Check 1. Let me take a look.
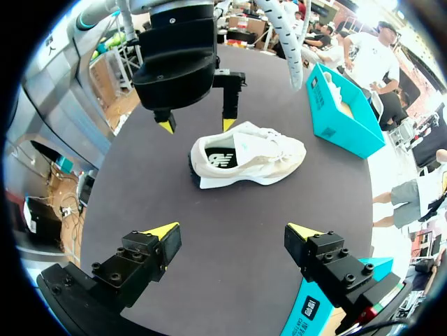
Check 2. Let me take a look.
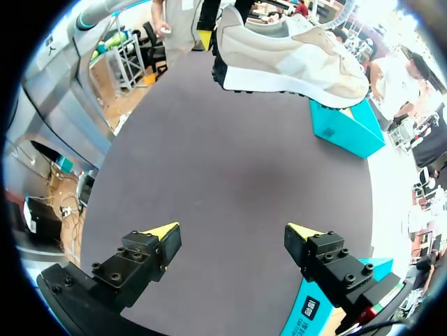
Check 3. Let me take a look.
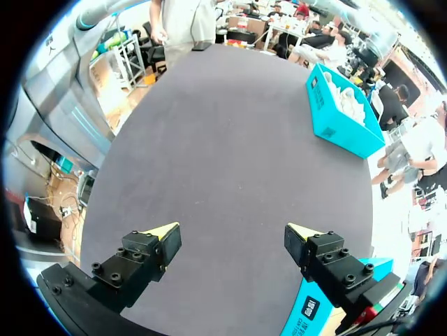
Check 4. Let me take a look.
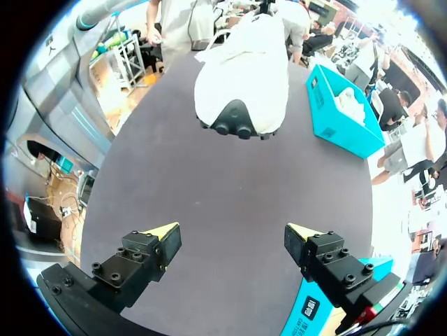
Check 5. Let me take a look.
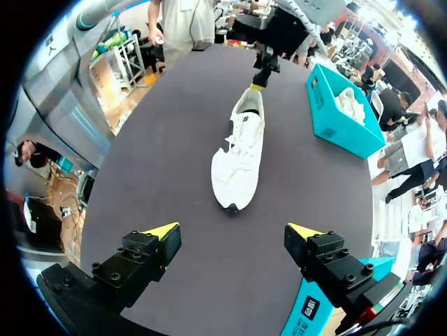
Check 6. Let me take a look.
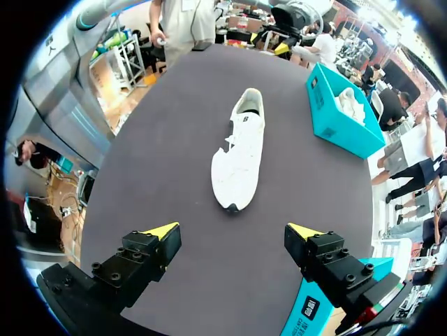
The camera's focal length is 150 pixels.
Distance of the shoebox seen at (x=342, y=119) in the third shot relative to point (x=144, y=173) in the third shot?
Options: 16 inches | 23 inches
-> 23 inches
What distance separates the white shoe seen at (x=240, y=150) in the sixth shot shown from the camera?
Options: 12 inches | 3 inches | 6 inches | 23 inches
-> 12 inches
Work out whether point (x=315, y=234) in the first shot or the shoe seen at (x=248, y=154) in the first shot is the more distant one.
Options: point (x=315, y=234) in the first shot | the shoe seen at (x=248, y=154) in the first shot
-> the shoe seen at (x=248, y=154) in the first shot
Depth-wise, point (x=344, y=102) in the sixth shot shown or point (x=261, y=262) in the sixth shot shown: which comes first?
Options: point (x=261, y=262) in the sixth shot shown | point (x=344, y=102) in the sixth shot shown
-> point (x=261, y=262) in the sixth shot shown
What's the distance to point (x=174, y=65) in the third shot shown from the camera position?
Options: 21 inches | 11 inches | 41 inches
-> 21 inches
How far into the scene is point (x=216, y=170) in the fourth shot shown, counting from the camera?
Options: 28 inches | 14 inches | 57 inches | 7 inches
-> 14 inches
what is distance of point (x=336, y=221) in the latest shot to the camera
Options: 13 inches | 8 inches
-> 13 inches
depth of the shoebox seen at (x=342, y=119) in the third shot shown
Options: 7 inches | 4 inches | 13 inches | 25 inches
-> 13 inches
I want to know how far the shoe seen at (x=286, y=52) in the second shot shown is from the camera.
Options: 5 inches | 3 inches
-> 5 inches
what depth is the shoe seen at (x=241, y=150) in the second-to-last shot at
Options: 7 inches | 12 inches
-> 12 inches
